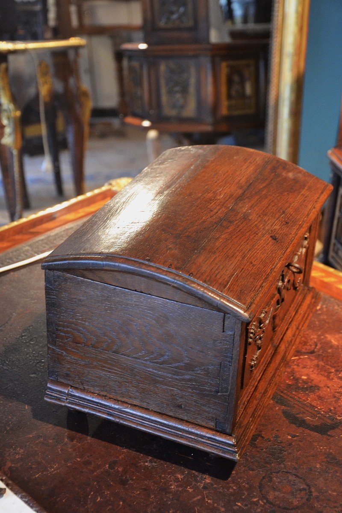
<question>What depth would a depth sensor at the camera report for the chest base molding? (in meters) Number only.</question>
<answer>1.28</answer>
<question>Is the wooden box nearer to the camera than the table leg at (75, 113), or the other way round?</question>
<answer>wooden box</answer>
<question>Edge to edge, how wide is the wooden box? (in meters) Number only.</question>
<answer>0.50</answer>
